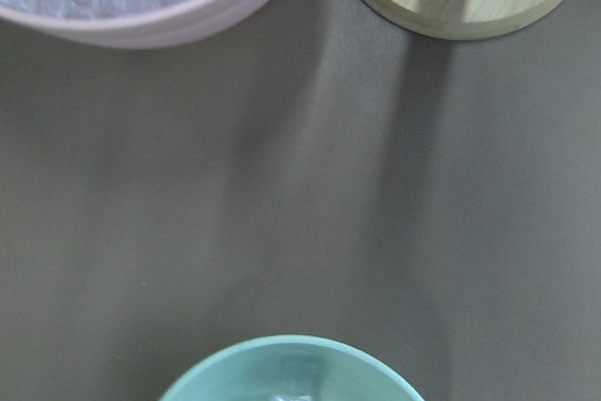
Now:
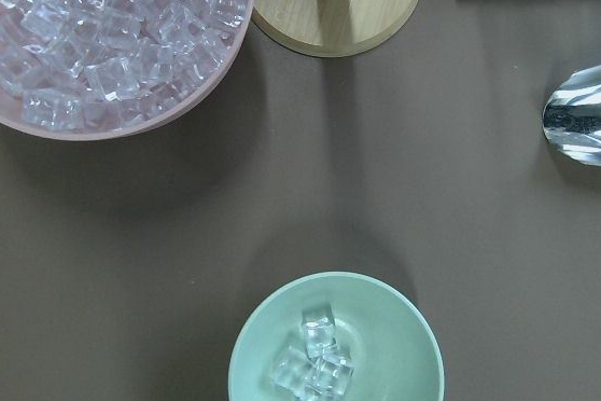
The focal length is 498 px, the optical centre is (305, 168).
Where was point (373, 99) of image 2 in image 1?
[467, 108]
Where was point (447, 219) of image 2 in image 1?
[525, 310]
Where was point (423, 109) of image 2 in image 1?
[535, 143]
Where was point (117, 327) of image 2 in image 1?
[24, 312]
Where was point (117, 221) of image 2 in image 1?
[70, 169]
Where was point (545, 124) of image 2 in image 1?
out of view
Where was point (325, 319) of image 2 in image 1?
[308, 398]
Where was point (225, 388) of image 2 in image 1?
out of view
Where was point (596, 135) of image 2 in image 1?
out of view
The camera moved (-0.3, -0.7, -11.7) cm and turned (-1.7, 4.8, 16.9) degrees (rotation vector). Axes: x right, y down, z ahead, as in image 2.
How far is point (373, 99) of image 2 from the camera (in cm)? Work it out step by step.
In image 1: (467, 108)
Lens distortion: small
Corrected for the turn = (467, 108) rotated by (1.7, -4.8, -16.9) degrees = (397, 57)
Disparity in y = 57 - 99 = -42 px
Pixels from centre = 57 - 168 = -111 px
Depth = (focal length * move down - pixels from centre * move ahead) / disparity = (498 * (-0.7) - (-111) * (-11.7)) / (-42) = (-348.6 - 1298.7) / (-42) = -1647.3 / (-42) = 39.2 cm
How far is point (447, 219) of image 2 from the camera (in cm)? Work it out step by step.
In image 1: (525, 310)
Lens distortion: small
Corrected for the turn = (525, 310) rotated by (1.7, -4.8, -16.9) degrees = (504, 229)
Disparity in x = 504 - 447 = 57 px
Pixels from centre = 504 - 305 = 199 px
Depth = (focal length * move right - pixels from centre * move ahead) / disparity = (498 * (-0.3) - 199 * (-11.7)) / 57 = (-149.4 - (-2328.3)) / 57 = 2178.9 / 57 = 38.2 cm
